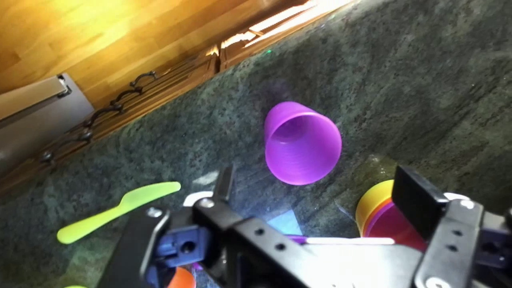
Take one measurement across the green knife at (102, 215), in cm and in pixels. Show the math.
Real span ≈ 17.2 cm
Endpoints: (56, 239), (173, 181)
Span in the image = √((173 - 56)² + (239 - 181)²) = 131 px
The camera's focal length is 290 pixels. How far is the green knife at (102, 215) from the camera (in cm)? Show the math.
Distance from the camera = focal length × real span / span in the image = 290 × 17.2 / 131 = 38.1 cm
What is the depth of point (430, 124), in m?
0.390
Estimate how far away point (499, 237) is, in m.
0.110
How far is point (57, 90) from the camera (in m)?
1.093
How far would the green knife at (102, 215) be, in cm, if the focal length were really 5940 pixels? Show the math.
Distance from the camera = focal length × real span / span in the image = 5940 × 17.2 / 131 = 779.9 cm
